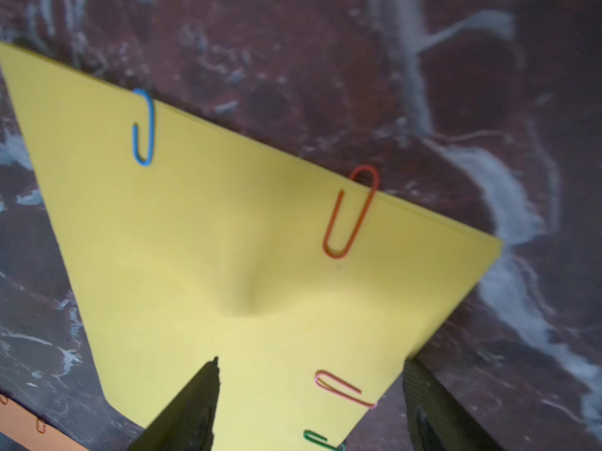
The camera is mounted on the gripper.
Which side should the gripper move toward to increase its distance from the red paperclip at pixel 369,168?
Left.

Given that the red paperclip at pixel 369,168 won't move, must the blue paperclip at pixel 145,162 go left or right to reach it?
Right.

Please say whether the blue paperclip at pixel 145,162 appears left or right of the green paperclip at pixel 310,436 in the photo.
Left.

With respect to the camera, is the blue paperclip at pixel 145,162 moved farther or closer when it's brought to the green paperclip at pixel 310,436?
Farther.

